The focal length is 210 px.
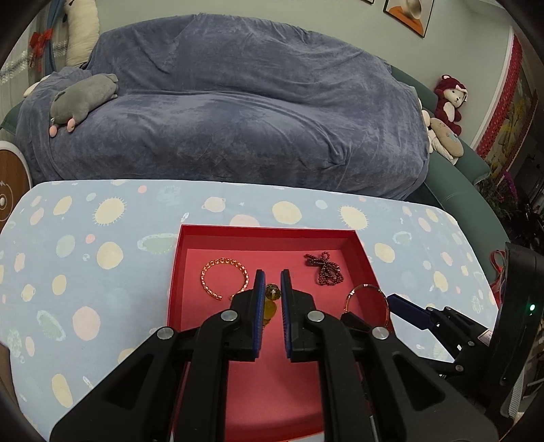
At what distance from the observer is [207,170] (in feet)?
2.458

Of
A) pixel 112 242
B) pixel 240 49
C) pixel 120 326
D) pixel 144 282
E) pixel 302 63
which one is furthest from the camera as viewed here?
pixel 302 63

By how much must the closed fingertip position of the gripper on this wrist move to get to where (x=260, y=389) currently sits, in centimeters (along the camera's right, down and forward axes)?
(-1.2, 14.2, 3.7)

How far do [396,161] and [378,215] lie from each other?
0.683 meters

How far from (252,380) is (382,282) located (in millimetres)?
243

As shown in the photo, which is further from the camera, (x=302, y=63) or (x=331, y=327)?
(x=302, y=63)

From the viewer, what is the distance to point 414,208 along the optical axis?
474 millimetres

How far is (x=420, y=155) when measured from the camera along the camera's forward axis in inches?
37.71

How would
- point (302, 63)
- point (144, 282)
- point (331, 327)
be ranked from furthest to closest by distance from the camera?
point (302, 63)
point (144, 282)
point (331, 327)

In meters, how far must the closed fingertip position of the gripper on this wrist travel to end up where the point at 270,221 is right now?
0.209

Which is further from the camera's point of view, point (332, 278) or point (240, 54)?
point (240, 54)

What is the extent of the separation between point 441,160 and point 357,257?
4.624ft

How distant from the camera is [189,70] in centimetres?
82.1

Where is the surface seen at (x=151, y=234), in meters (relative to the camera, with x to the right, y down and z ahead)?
(-0.176, 0.019, 0.270)

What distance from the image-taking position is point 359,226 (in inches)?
14.65

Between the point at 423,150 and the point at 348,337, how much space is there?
1358 mm

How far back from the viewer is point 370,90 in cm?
98.7

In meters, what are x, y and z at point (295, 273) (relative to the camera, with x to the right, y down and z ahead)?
(0.032, 0.071, 0.277)

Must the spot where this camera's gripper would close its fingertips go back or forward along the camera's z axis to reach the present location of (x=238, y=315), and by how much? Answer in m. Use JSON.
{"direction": "back", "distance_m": 0.055}

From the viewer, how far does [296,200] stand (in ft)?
1.264

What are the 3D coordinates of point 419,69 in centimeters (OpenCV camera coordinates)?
(134.7, -138.7, 117.2)

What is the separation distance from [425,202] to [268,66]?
1144mm

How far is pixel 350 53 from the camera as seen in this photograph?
3.251 feet

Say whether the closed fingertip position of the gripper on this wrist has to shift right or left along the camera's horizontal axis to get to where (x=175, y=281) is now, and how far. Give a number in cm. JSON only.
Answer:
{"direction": "left", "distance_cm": 10.1}

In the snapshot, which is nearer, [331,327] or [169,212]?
[331,327]

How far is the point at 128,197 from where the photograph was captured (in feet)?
0.998

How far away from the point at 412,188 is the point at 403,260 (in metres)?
0.924
